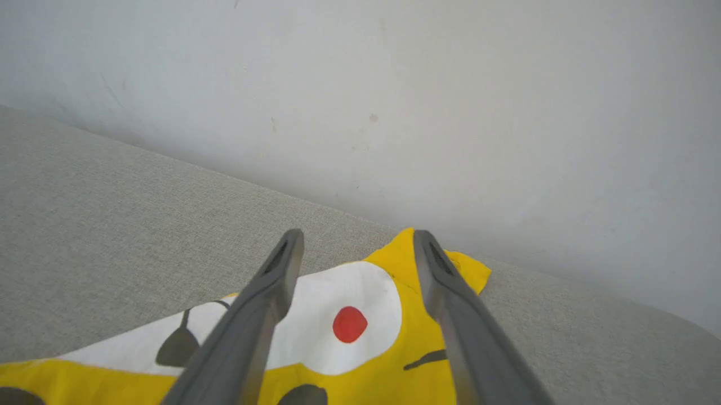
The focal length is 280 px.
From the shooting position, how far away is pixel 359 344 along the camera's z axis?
183 mm

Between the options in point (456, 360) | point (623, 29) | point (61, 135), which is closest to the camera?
point (456, 360)

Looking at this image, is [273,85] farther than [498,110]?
Yes

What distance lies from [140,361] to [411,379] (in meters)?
0.164

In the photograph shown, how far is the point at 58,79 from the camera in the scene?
40.2 centimetres

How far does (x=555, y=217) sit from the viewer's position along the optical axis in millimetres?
325

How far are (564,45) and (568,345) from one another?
0.789ft

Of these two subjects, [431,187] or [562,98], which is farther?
[431,187]

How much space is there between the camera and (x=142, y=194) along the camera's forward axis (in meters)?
0.253

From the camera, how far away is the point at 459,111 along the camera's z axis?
0.890ft

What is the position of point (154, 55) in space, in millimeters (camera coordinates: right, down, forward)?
(-244, -177, 325)

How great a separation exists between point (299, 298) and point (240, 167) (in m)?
0.290

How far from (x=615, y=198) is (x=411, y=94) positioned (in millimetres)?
245

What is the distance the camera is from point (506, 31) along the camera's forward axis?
0.710 feet

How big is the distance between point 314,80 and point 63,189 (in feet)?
0.830

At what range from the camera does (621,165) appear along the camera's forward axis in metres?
0.262

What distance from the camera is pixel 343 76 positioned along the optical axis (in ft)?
0.918

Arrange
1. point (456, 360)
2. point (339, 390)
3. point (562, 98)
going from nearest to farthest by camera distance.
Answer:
point (456, 360) → point (339, 390) → point (562, 98)

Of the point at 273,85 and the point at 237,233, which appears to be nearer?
the point at 237,233

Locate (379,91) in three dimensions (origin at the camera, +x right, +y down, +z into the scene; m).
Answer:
(0.022, -0.111, 0.280)

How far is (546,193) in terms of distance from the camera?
12.07 inches

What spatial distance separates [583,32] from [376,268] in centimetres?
24.2

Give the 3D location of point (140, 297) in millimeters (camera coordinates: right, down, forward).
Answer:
(-148, 66, 186)
